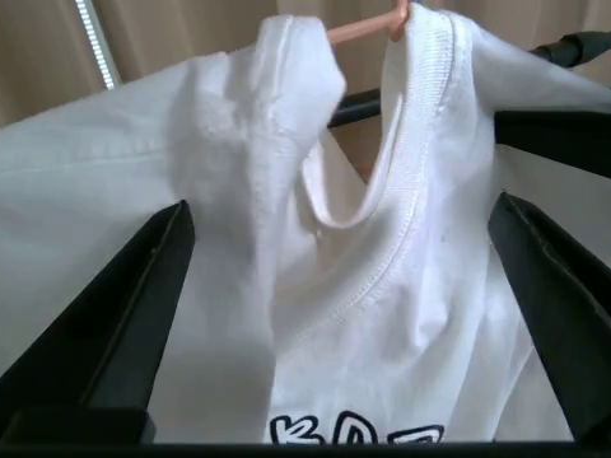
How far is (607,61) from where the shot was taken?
0.769m

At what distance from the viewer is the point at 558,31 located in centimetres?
64.4

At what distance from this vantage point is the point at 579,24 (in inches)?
25.75

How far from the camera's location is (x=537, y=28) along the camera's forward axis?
624mm
